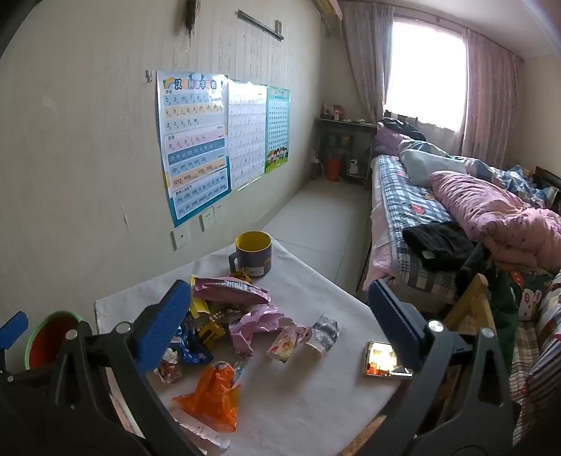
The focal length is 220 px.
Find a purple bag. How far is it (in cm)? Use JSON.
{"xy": [231, 291], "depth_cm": 39.3}
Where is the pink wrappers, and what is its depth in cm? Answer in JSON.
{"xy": [259, 326], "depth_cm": 34.8}
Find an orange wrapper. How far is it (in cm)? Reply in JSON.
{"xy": [214, 393], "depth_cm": 22.3}
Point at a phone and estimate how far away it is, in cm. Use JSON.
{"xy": [384, 360], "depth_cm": 29.3}
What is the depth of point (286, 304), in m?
0.430
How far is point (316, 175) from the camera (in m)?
2.449
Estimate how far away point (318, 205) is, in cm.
188.0
